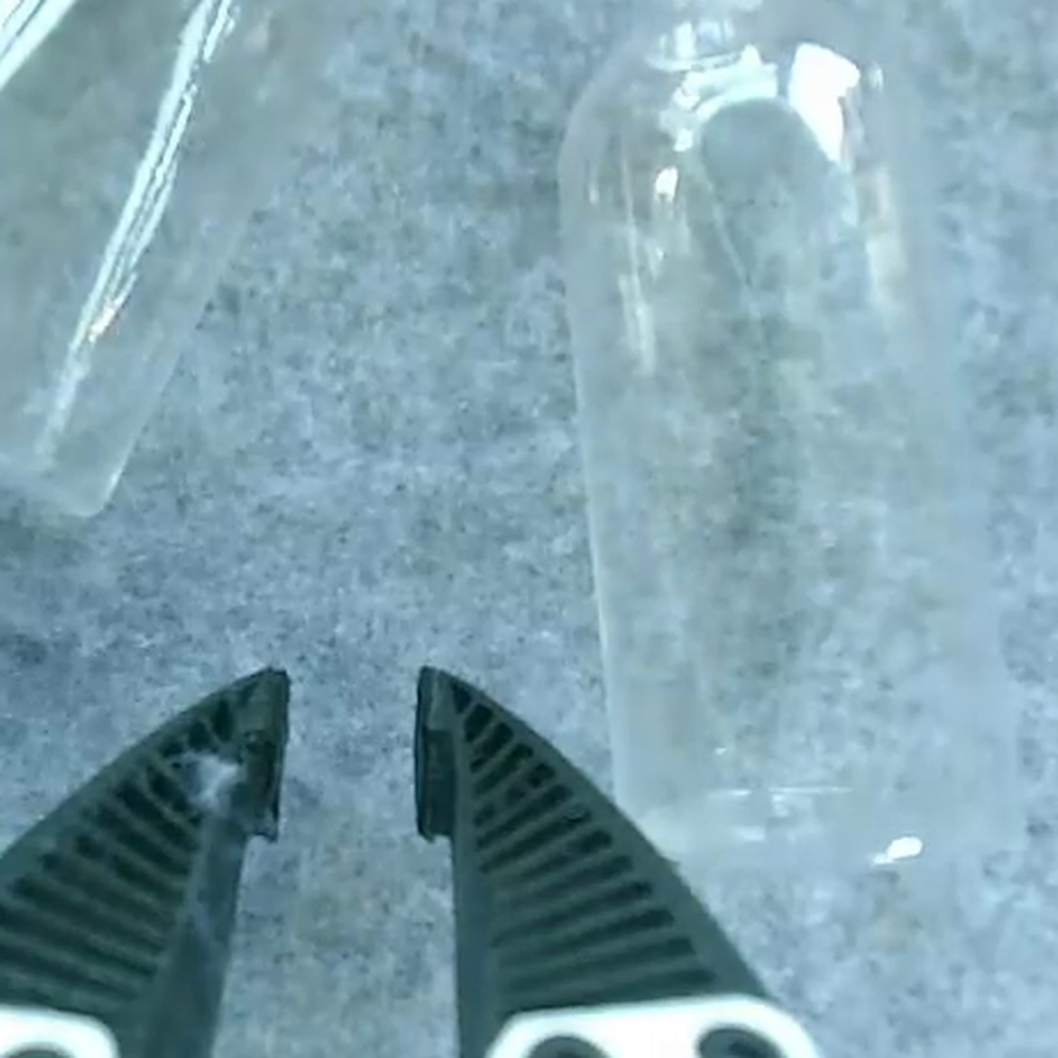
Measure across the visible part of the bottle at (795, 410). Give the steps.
Real span ≈ 5.3 cm
Edges: (580, 432), (955, 395)
Span in the image = sqrt((955 - 580)^2 + (432 - 395)^2) = 377 px
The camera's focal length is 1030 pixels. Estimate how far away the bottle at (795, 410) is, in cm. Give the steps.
Depth = focal length * real span / span in the image = 1030 * 5.3 / 377 = 14.5 cm
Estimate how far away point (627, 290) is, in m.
0.14
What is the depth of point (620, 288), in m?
0.14
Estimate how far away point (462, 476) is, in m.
0.14
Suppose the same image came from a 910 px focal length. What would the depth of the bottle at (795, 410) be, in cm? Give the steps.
Depth = focal length * real span / span in the image = 910 * 5.3 / 377 = 12.8 cm
